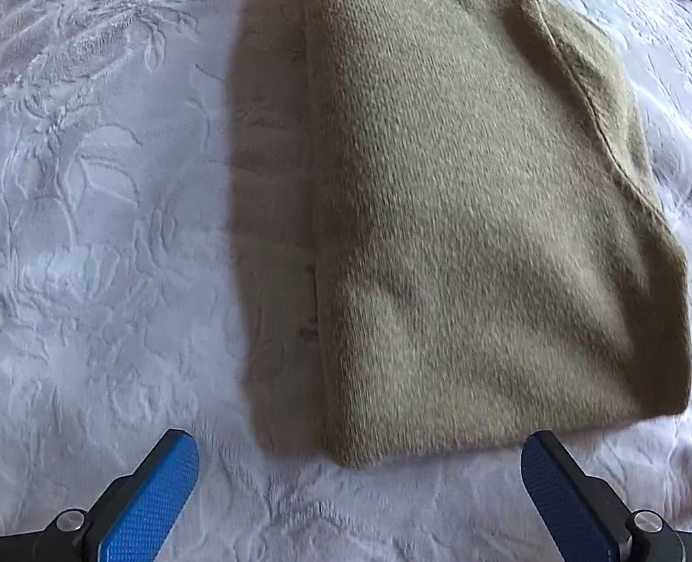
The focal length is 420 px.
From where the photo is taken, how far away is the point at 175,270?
0.17 meters

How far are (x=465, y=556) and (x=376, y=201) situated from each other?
0.520ft

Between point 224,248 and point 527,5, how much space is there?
0.753 feet

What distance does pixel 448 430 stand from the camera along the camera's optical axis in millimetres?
165

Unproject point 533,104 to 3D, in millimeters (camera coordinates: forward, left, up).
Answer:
(191, -98, 95)

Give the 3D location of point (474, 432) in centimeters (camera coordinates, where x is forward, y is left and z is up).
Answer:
(16.7, -5.6, -6.6)

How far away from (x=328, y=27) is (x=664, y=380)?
0.837 feet

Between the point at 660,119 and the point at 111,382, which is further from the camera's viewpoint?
the point at 660,119

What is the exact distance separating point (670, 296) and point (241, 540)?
247mm

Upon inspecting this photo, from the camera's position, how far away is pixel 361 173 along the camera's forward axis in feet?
0.55

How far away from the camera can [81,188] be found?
178 millimetres

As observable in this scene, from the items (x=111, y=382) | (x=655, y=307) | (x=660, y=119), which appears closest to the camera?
(x=111, y=382)

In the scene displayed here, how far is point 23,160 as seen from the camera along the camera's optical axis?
0.611 ft

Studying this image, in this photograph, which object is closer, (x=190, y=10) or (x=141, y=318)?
(x=141, y=318)

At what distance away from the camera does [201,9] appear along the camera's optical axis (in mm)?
205

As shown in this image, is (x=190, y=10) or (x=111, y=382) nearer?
(x=111, y=382)

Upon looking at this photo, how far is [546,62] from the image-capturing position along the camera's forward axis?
0.640ft

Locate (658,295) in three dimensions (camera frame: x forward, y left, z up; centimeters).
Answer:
(18.0, -17.0, -0.4)

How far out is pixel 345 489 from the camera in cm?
15.9

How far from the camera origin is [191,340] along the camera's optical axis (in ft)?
0.54

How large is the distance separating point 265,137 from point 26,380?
0.551ft

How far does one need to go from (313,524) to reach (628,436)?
0.18 m

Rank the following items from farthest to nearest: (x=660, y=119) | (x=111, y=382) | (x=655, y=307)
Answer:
(x=660, y=119)
(x=655, y=307)
(x=111, y=382)
